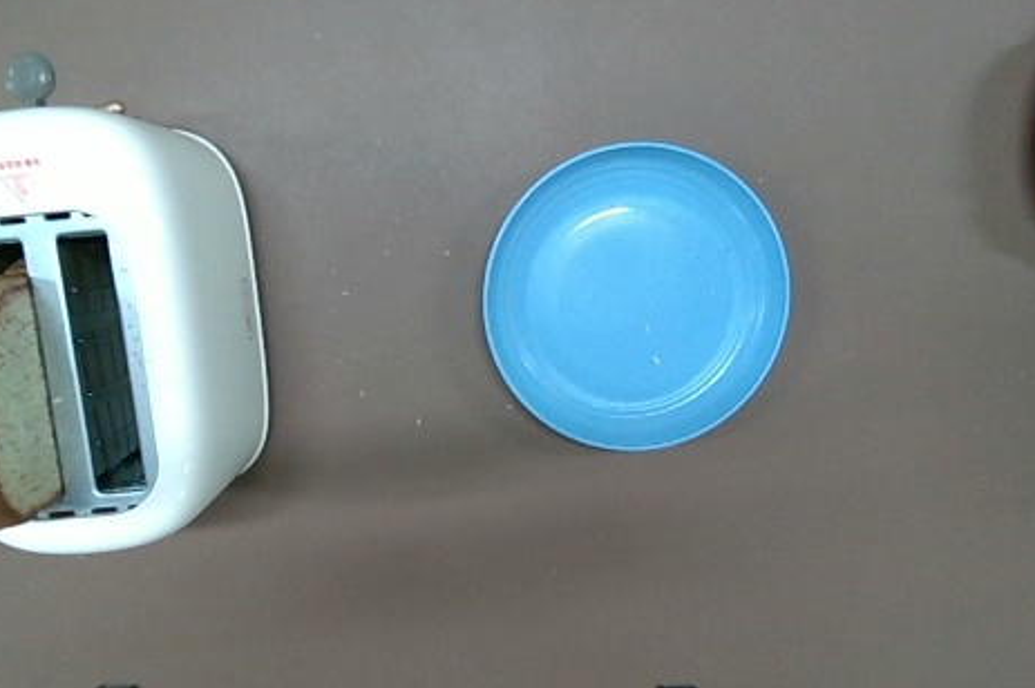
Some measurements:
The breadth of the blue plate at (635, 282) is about 0.197 meters.
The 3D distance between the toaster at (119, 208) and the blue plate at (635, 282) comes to 0.324 meters.
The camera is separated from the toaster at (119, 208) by 0.410 meters.
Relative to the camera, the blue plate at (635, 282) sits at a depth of 0.574 meters.
